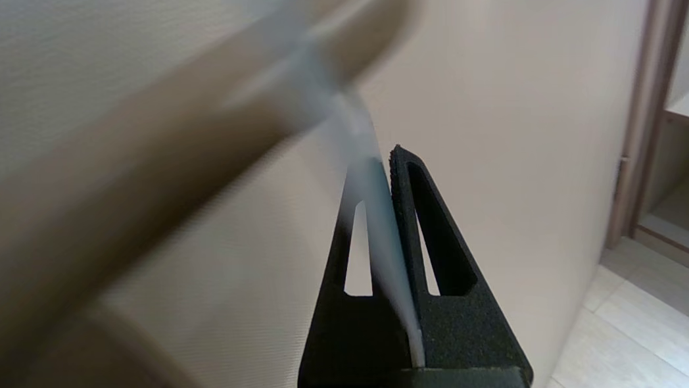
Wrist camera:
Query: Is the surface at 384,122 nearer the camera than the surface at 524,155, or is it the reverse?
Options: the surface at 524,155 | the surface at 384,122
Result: the surface at 384,122
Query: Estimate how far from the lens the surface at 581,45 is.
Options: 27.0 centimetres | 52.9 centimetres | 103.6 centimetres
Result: 52.9 centimetres
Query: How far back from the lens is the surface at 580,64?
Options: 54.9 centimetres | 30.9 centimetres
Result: 54.9 centimetres
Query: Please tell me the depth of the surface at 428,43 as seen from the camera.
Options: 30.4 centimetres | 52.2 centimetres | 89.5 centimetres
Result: 30.4 centimetres
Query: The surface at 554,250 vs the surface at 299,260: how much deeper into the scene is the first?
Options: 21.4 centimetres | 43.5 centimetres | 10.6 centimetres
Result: 43.5 centimetres
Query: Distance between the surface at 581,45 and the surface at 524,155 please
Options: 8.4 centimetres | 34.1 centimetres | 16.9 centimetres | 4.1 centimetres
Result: 16.9 centimetres
